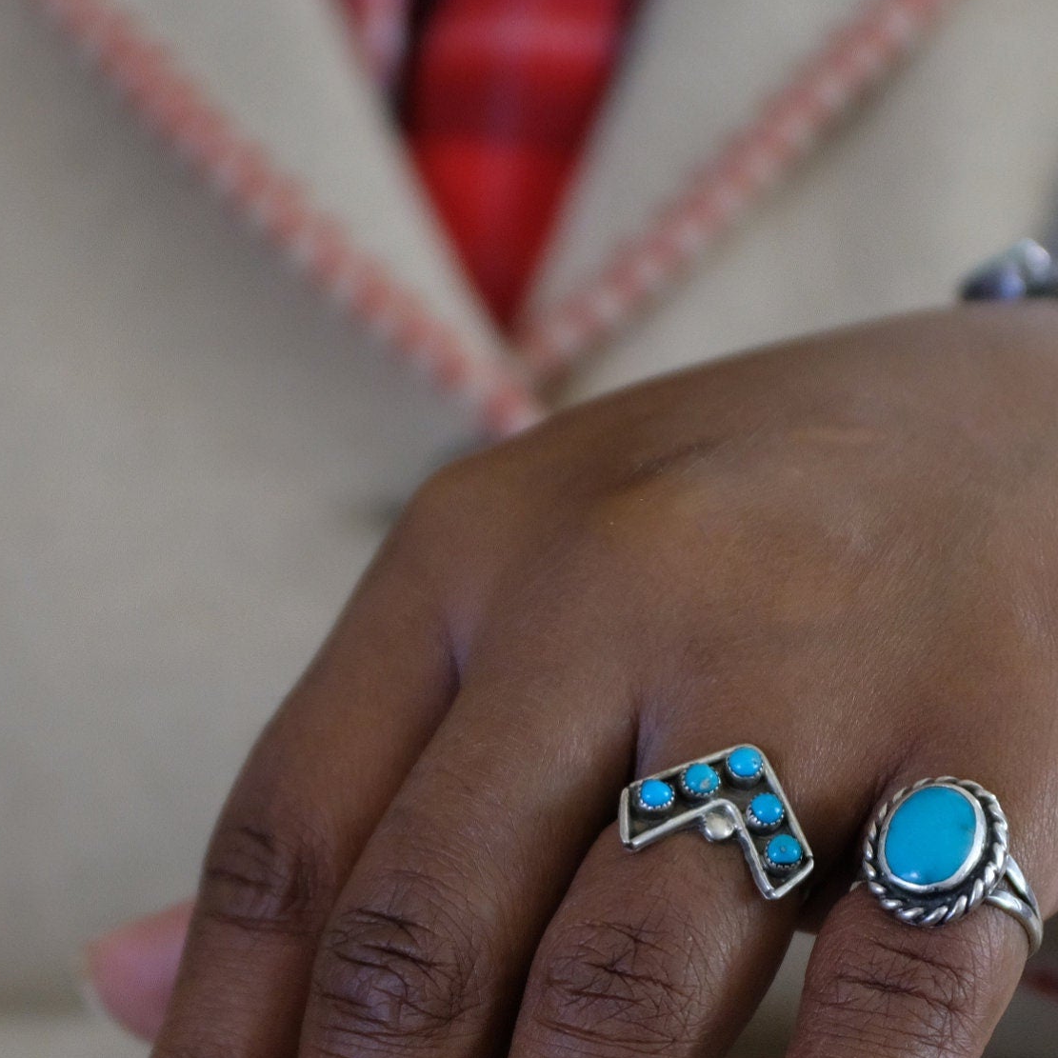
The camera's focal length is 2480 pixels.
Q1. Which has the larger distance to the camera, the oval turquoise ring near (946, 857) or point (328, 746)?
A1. That's point (328, 746).

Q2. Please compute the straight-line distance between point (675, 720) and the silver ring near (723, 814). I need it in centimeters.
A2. roughly 1.3 cm

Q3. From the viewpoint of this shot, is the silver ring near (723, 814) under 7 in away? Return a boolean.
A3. False

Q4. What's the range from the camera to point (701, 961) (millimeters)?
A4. Looks like 254 mm.

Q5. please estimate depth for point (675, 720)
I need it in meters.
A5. About 0.264 m from the camera.

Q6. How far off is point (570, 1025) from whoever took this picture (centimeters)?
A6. Maybe 25.2 cm.

